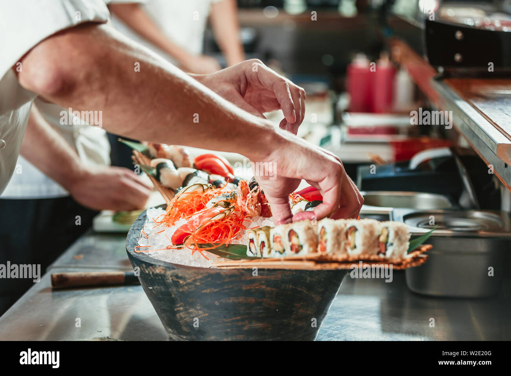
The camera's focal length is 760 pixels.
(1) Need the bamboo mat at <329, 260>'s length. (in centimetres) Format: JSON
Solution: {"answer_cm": 22.2}
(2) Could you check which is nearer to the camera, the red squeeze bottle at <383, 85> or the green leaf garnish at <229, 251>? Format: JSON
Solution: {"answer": "green leaf garnish"}
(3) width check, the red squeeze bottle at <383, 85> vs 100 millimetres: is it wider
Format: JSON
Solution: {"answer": false}
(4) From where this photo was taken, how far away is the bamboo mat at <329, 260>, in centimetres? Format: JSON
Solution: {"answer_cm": 79.3}
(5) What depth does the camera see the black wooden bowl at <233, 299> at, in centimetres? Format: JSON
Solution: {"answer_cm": 85.8}
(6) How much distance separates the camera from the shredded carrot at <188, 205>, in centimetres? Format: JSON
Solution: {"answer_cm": 100.2}
